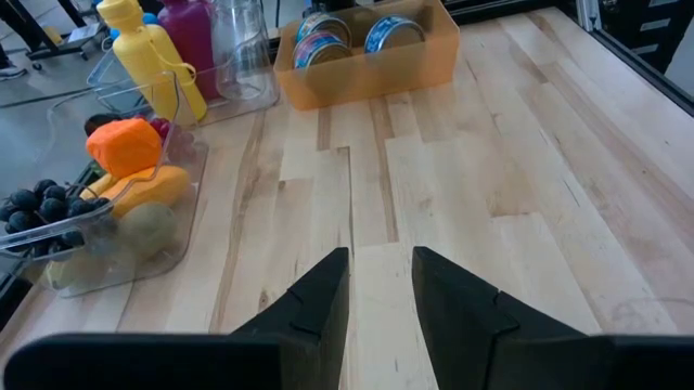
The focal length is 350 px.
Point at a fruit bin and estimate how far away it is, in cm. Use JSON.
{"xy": [133, 248], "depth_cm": 33.8}
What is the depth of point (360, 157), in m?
0.421
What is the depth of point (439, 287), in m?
0.081
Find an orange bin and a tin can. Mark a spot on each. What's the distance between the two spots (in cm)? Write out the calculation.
Orange bin: pixel (362, 76), depth ≈ 47.5 cm
Tin can: pixel (396, 31), depth ≈ 46.2 cm
Difference across the image ≈ 7.0 cm
Depth difference = 47.5 - 46.2 = 1.3 cm
Distance = sqrt(difference across the image^2 + depth difference^2) = sqrt(7.0^2 + 1.3^2) = 7.1 cm
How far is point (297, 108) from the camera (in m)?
0.513
